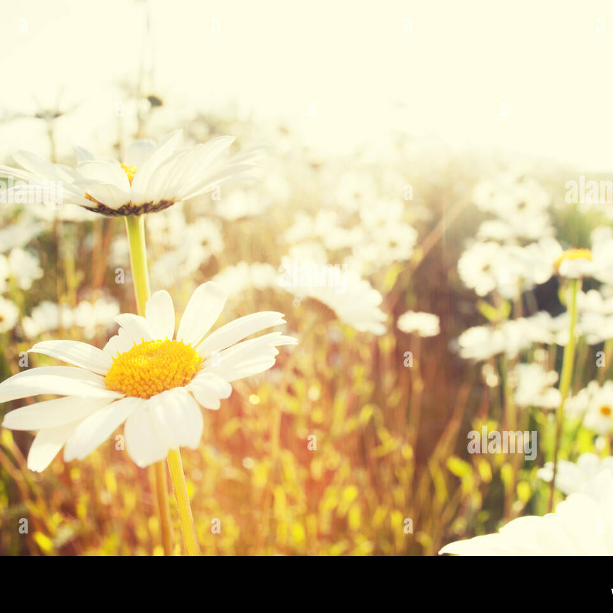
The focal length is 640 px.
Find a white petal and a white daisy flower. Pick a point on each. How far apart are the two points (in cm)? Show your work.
White petal: pixel (53, 385), depth ≈ 10.4 cm
White daisy flower: pixel (141, 379), depth ≈ 10.6 cm
Gap across the image ≈ 1.4 cm
Depth gap = 10.6 - 10.4 = 0.2 cm
Straight-line distance = √(gap across the image² + depth gap²) = √(1.4² + 0.2²) = 1.4 cm
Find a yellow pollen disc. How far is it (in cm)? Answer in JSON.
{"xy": [153, 368], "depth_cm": 10.7}
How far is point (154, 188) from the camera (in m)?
0.121
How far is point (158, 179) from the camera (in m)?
0.120
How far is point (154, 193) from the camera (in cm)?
12.2
